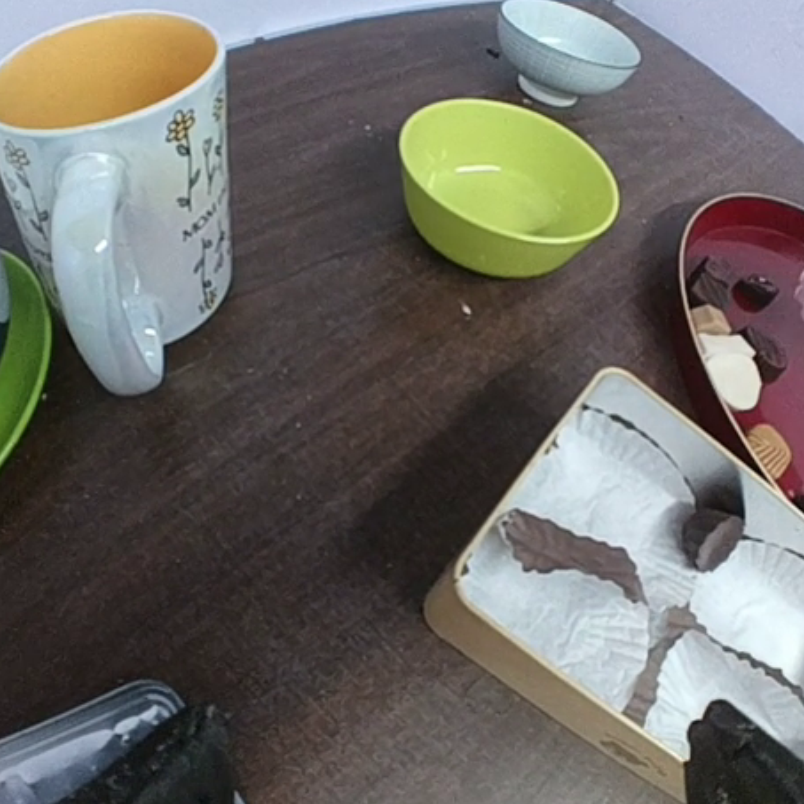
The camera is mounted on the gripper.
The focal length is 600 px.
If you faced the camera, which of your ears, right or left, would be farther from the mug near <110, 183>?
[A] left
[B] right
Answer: A
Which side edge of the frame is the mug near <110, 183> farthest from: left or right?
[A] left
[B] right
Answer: B
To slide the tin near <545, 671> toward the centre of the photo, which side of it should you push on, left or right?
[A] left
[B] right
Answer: B
